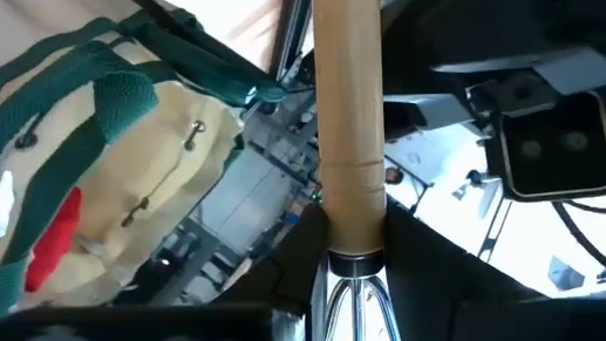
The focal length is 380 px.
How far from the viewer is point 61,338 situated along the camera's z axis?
0.04 meters

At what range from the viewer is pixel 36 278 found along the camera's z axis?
0.783 feet

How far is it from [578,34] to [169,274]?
9.863ft

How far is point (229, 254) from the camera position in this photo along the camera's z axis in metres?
3.10

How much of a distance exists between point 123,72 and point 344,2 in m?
0.10

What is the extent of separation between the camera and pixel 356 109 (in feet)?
0.32

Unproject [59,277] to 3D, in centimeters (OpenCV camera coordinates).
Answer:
(-17.4, 7.6, 28.4)

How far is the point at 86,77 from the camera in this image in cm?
15.6

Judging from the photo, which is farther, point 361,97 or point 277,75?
point 277,75

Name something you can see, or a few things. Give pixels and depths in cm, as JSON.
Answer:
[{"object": "handle", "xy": [345, 93], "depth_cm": 9.9}, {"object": "metal collar", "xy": [355, 260], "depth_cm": 9.9}]

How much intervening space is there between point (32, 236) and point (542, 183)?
233 mm

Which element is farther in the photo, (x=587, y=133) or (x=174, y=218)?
(x=174, y=218)

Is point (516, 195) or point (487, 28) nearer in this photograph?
point (487, 28)

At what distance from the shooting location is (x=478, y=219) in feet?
12.53

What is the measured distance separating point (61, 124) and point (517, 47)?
0.20 m

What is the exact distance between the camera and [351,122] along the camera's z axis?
0.10m

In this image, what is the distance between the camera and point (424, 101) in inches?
6.44

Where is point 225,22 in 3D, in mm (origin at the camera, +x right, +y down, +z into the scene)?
(-95, -182, 472)
